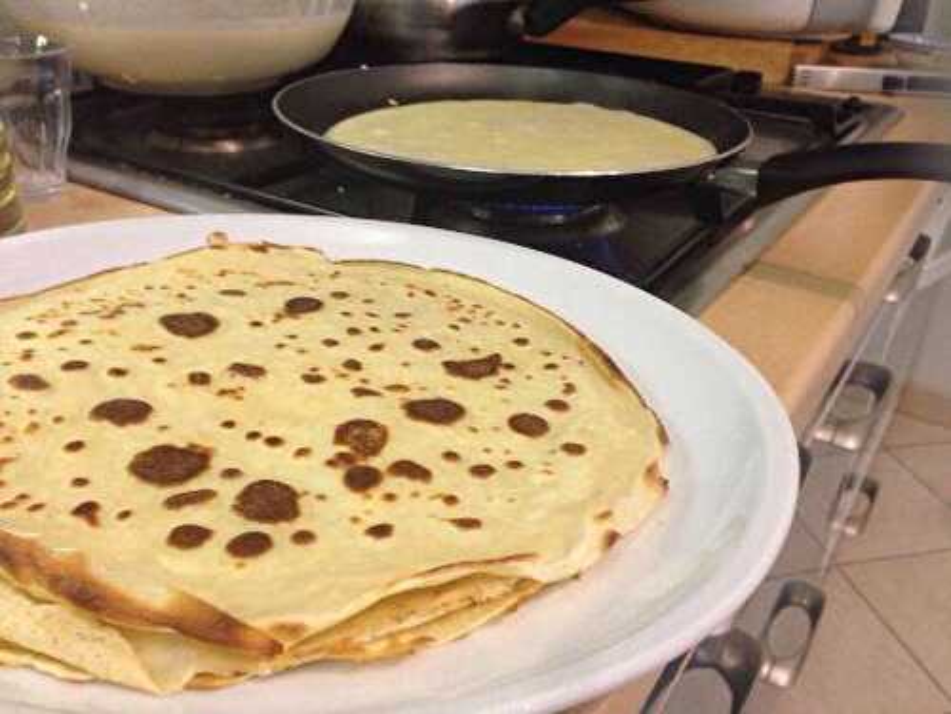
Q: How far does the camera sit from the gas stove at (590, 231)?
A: About 78.3 centimetres from the camera.
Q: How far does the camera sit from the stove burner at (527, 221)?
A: About 78.5 centimetres from the camera.
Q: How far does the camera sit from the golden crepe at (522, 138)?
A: About 88.0 centimetres from the camera.
